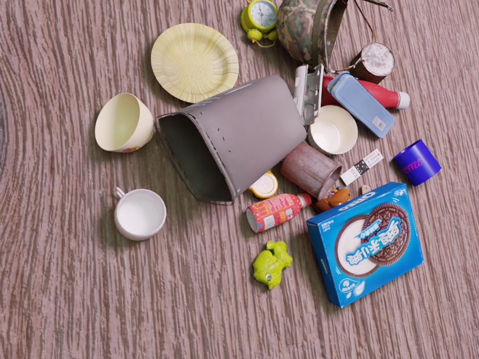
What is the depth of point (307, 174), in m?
1.09
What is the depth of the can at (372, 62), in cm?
128.0
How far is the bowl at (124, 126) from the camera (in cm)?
103.0
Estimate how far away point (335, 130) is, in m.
1.16
